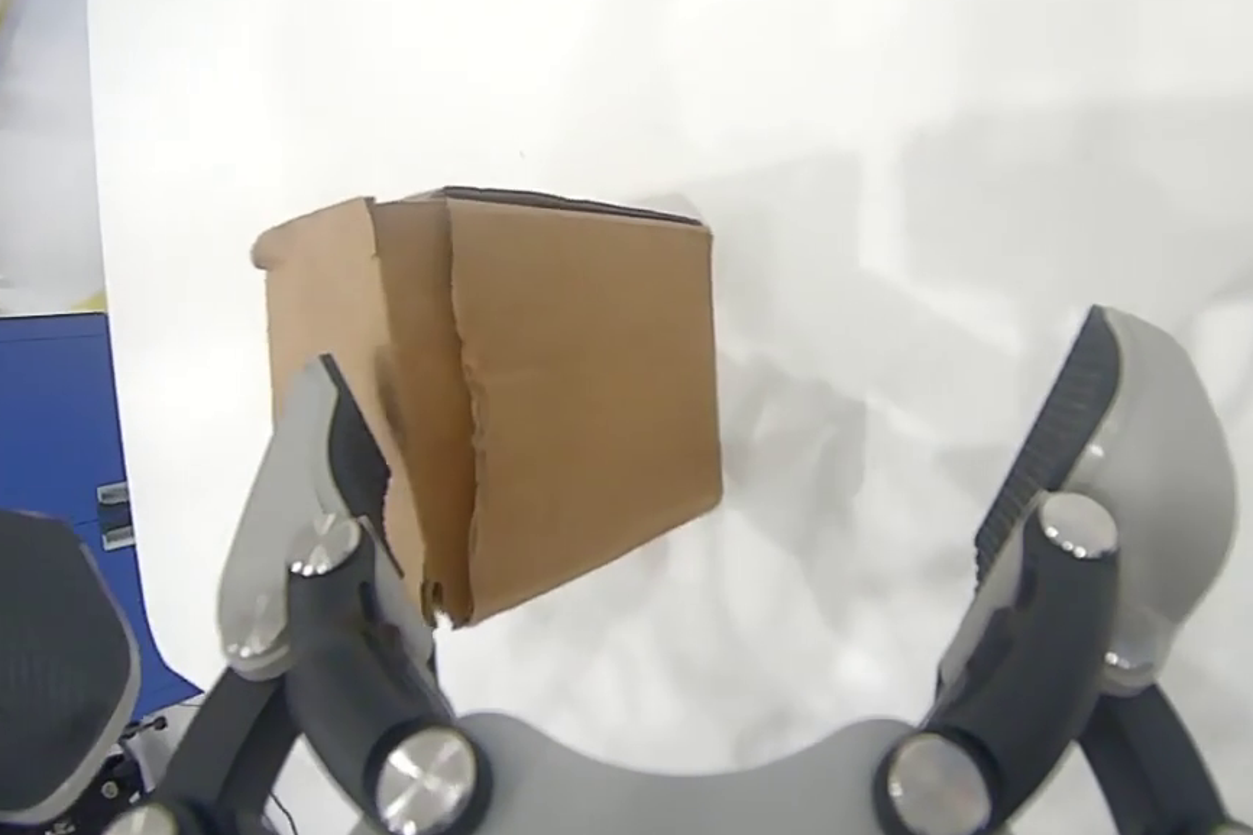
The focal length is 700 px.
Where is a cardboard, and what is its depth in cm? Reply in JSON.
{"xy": [527, 350], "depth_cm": 13.2}
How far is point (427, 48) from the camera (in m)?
0.262
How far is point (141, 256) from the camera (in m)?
0.500
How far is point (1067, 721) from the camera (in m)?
0.065
